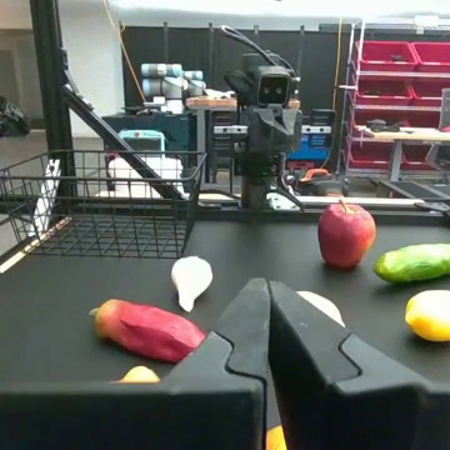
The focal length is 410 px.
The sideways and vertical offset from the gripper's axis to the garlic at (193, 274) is 58 millimeters to the left and 165 millimeters down.
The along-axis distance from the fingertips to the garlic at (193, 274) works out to 335 millimeters.
